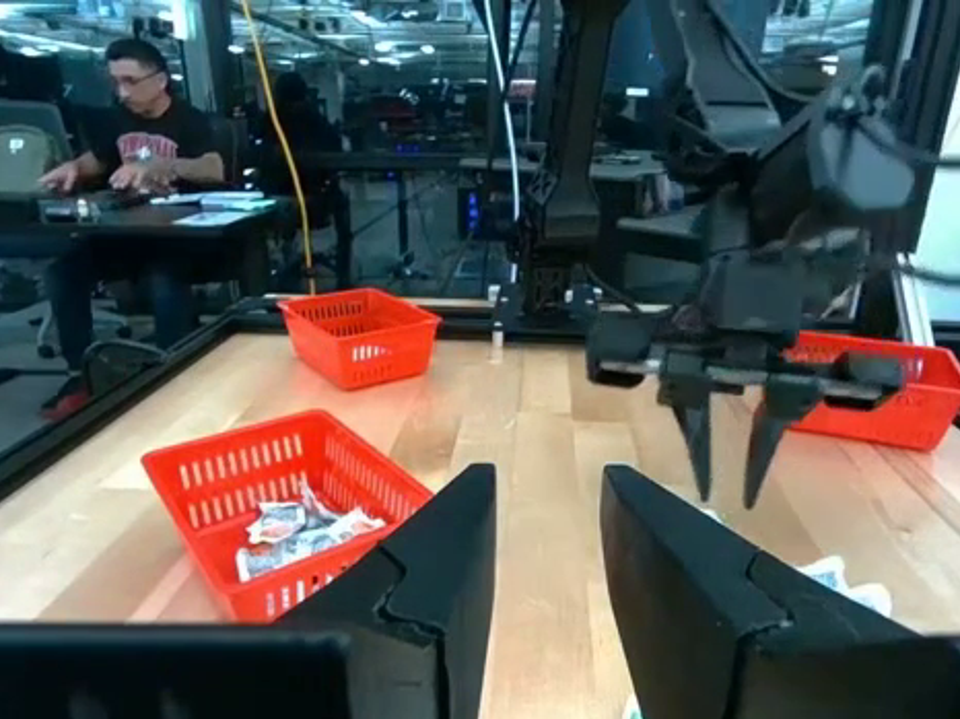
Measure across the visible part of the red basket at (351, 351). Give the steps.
True size ≈ 14.7 cm
Edges: (296, 348), (436, 326)
Apparent size = √((436 − 296)² + (348 − 326)²) = 142 px
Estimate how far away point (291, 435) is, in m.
0.436
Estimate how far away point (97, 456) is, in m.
0.497
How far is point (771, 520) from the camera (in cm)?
43.5
